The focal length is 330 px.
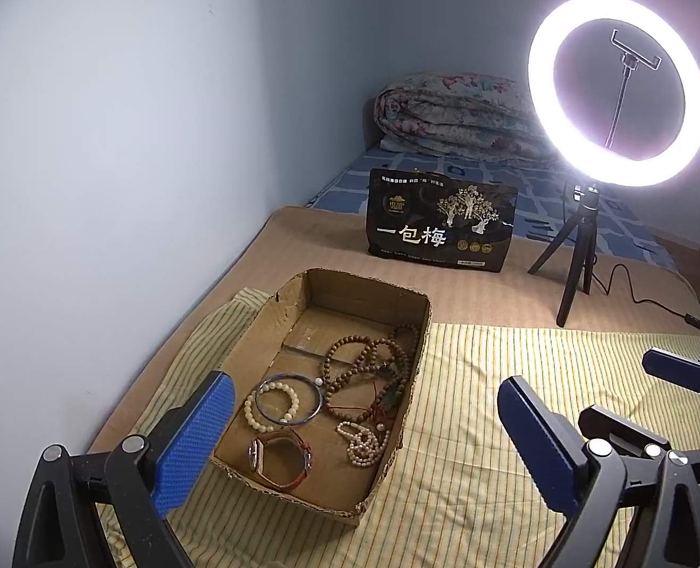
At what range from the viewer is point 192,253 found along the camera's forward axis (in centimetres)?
45.5

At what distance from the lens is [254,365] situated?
1.110 feet

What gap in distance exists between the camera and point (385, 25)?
1083mm

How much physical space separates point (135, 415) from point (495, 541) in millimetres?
400

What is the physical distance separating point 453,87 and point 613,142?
802 mm

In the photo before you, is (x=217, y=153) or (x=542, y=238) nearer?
(x=217, y=153)

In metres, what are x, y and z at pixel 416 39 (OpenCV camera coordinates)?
(0.281, -1.075, 1.121)

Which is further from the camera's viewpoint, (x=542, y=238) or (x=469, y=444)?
(x=542, y=238)

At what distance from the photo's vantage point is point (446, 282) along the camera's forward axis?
494mm

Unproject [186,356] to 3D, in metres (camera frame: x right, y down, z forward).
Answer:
(-0.206, 0.090, 0.369)

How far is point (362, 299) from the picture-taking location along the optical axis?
1.332 ft

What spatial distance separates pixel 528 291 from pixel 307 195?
0.563 meters

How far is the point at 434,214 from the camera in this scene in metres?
0.493

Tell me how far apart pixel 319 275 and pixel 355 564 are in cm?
32.6

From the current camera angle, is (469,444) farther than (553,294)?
No

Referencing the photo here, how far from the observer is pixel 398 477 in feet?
0.859

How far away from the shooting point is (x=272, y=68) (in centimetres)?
52.1
